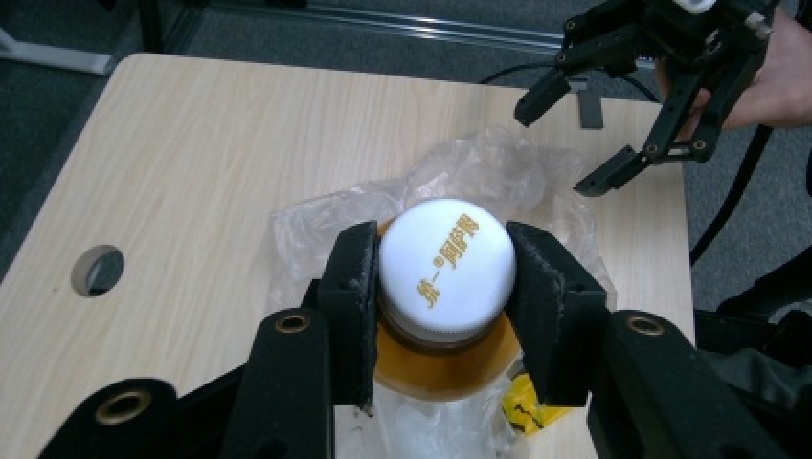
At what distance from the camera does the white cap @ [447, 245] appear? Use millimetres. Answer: Approximately 92mm
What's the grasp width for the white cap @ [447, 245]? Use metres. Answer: Approximately 0.030m
